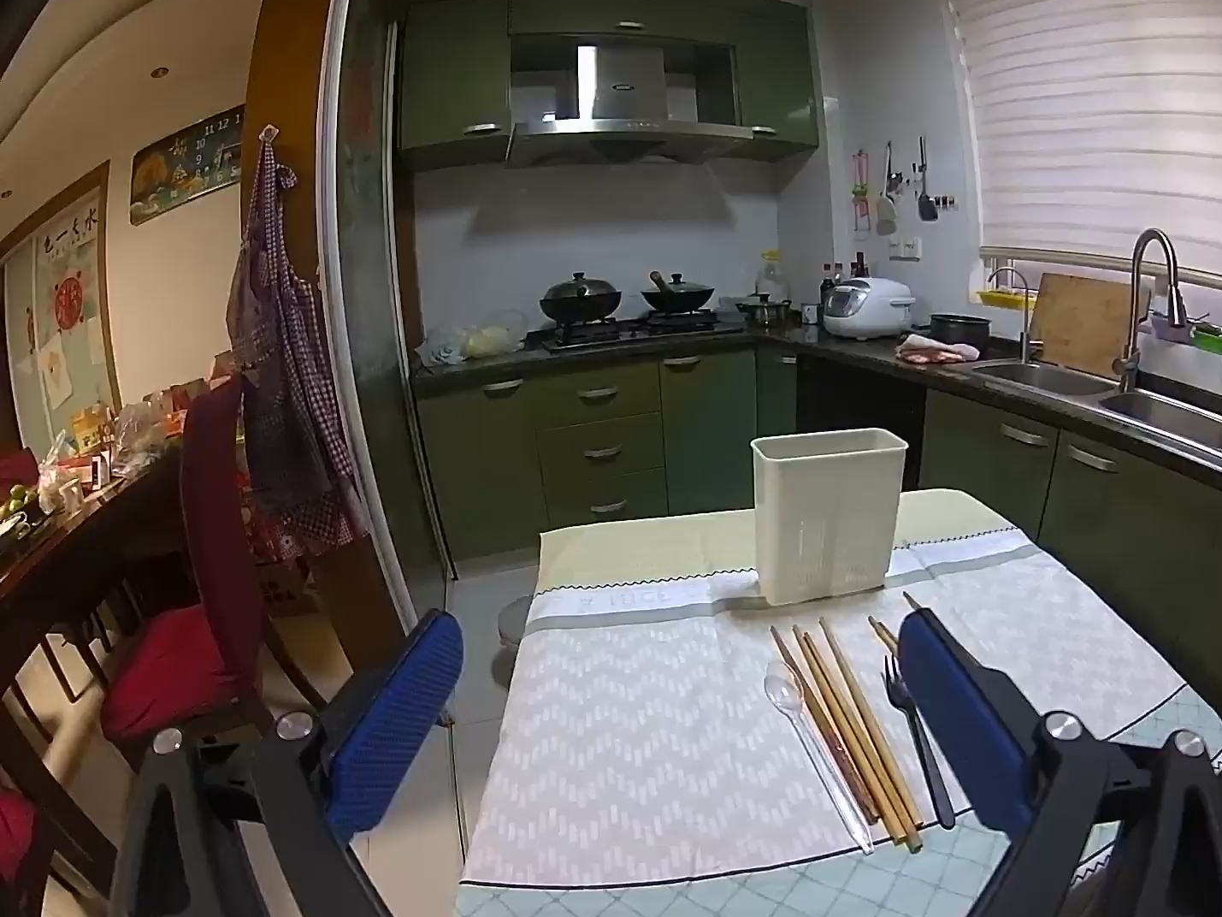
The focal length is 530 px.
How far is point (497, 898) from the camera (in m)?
0.225
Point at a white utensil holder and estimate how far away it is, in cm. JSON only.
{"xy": [828, 512], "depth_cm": 47.4}
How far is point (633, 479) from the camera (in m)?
2.016
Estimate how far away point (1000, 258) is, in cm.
148.2
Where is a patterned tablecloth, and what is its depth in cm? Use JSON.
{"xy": [651, 746], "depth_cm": 35.4}
